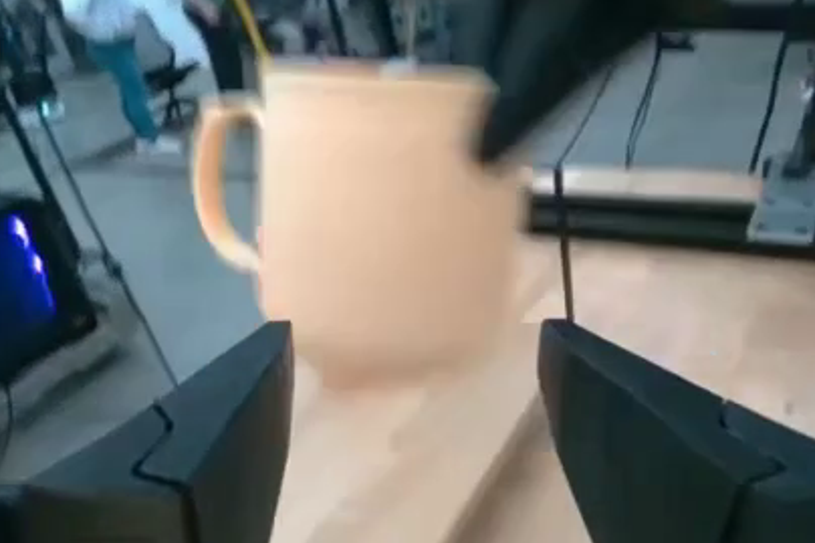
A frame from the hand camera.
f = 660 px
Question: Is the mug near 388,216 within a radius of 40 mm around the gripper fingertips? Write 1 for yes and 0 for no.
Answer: 0

